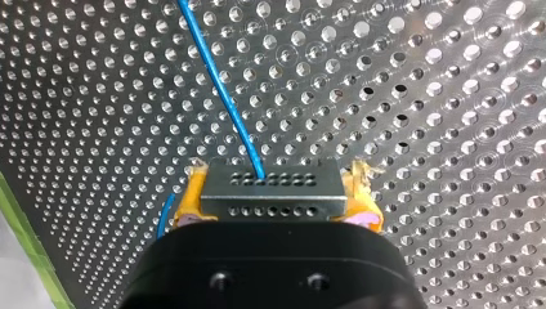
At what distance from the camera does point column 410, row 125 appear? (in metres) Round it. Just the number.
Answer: 0.25
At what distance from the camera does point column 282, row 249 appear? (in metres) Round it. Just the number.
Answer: 0.08
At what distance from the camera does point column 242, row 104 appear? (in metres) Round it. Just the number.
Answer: 0.29
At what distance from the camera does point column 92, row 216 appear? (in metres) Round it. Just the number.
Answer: 0.43
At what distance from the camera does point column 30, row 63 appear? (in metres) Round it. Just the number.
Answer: 0.35
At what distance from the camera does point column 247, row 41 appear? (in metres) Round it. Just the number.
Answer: 0.26
